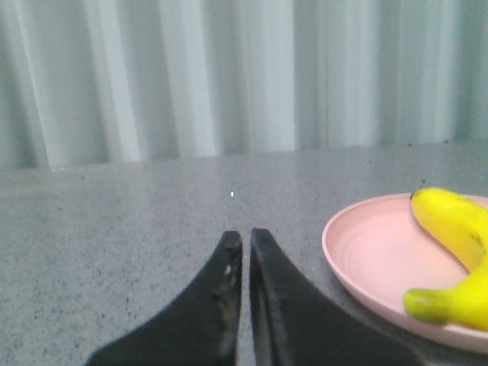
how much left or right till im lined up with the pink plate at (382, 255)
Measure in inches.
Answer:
Relative to the jaws, the side-to-side position of the pink plate at (382, 255) is 4.7 in right.
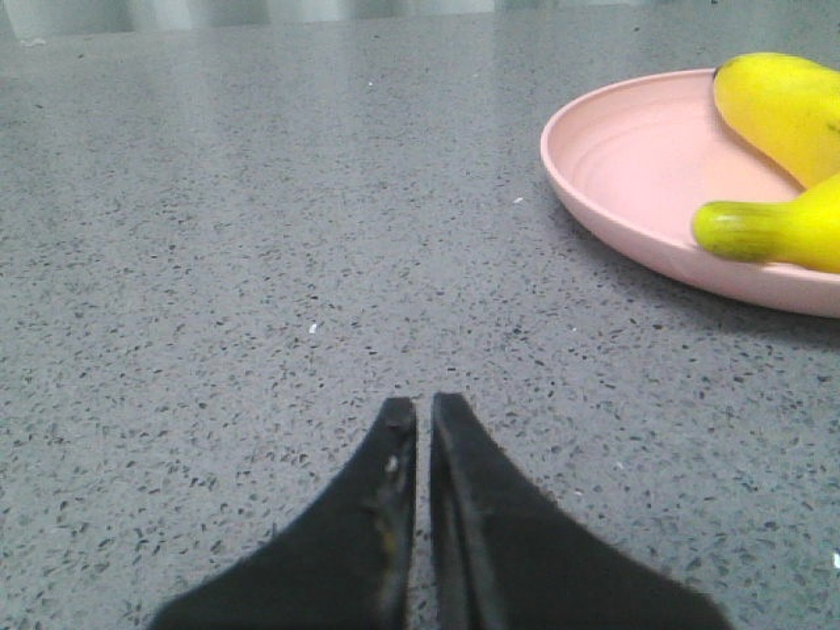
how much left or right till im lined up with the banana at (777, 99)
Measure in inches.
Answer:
Relative to the jaws, the side-to-side position of the banana at (777, 99) is 5.9 in right.
